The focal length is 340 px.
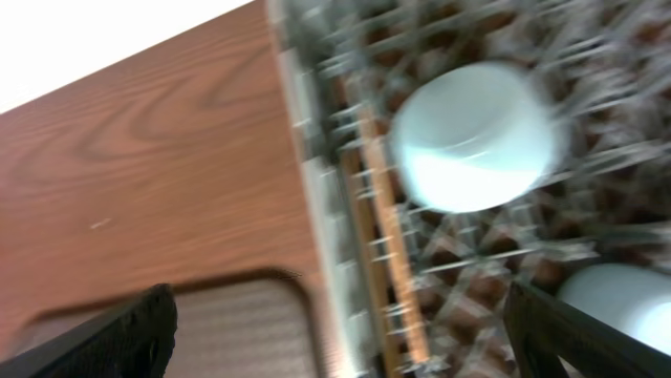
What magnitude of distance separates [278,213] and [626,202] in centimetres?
31.4

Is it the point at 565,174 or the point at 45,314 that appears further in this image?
the point at 45,314

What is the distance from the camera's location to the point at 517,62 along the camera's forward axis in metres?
0.314

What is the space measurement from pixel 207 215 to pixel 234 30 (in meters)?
0.226

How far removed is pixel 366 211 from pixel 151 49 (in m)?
0.355

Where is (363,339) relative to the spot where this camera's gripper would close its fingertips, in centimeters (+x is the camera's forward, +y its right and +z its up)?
(15.9, 2.3, -7.9)

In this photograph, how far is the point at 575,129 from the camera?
0.295 meters

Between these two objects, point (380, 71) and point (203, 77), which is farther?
point (203, 77)

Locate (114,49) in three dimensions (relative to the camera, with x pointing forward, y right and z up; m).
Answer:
(0.434, -0.280, 0.177)

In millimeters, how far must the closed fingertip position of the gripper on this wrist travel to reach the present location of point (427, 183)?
166

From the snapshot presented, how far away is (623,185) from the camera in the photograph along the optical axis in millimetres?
279

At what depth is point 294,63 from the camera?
0.931ft

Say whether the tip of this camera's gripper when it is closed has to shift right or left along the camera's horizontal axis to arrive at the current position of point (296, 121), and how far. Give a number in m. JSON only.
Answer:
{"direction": "left", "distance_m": 0.028}

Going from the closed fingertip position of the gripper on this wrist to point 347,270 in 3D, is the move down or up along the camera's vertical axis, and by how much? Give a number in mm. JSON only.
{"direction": "down", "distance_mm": 30}

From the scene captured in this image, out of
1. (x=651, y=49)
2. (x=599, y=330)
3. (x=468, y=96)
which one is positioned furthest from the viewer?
(x=651, y=49)

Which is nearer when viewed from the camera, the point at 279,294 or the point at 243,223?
the point at 279,294

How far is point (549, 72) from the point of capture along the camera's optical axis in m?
0.303

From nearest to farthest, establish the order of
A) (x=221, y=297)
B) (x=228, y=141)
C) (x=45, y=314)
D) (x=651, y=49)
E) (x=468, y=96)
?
(x=468, y=96) < (x=651, y=49) < (x=221, y=297) < (x=228, y=141) < (x=45, y=314)

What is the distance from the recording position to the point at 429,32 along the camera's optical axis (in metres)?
0.338

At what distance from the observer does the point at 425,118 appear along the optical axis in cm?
24.7

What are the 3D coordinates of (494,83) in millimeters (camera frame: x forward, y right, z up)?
(228, 109, 70)

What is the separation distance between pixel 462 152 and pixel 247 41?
0.305m

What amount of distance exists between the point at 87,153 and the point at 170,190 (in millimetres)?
144

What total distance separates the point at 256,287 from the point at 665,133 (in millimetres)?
392

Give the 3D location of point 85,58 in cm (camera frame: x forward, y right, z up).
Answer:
(43.6, -31.9, 16.7)

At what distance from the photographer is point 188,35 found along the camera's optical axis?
0.430 meters

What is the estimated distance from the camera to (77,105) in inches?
18.26
